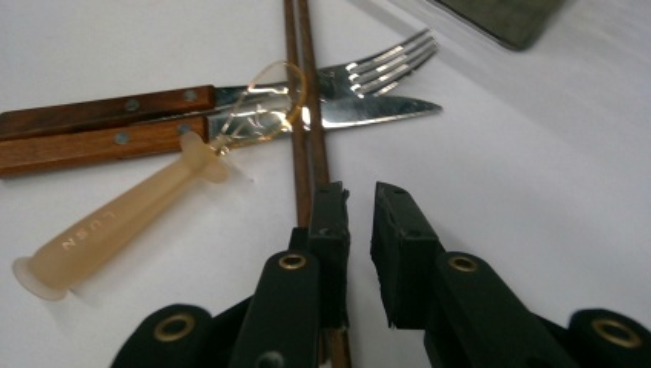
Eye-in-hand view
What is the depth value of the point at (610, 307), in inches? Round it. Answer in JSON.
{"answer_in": 5}
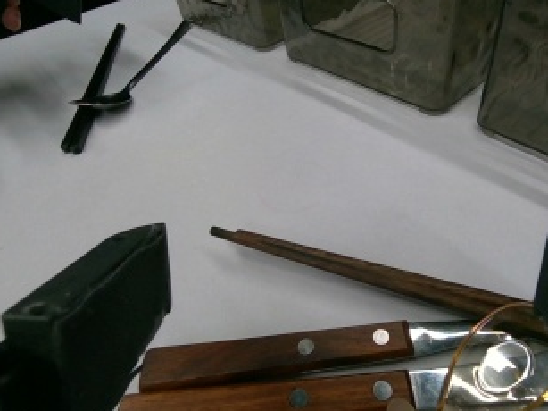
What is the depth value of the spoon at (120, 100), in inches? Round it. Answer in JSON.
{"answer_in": 12}
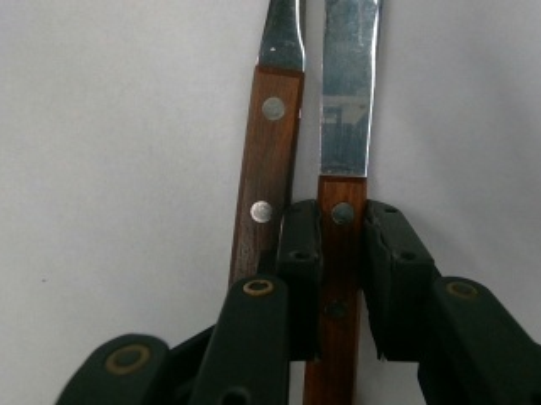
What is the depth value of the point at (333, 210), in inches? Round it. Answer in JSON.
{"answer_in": 3}
